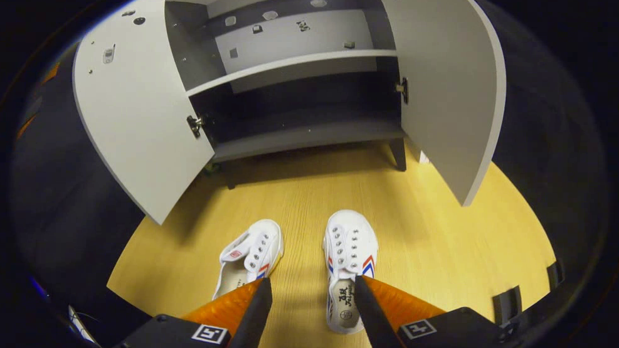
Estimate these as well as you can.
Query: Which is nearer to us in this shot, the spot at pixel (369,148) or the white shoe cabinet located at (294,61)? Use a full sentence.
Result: Weighing the spot at pixel (369,148) against the white shoe cabinet located at (294,61) for camera distance, the nearer is the white shoe cabinet located at (294,61).
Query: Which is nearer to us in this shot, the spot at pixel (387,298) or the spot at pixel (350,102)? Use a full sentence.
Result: Weighing the spot at pixel (387,298) against the spot at pixel (350,102) for camera distance, the nearer is the spot at pixel (387,298).
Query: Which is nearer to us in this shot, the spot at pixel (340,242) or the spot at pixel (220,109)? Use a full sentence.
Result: Weighing the spot at pixel (340,242) against the spot at pixel (220,109) for camera distance, the nearer is the spot at pixel (340,242).
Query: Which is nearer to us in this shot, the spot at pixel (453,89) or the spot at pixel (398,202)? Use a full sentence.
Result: Weighing the spot at pixel (453,89) against the spot at pixel (398,202) for camera distance, the nearer is the spot at pixel (453,89).
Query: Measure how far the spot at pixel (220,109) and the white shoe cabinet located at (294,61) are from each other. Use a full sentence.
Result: The direct distance between the spot at pixel (220,109) and the white shoe cabinet located at (294,61) works out to 31.2 cm.
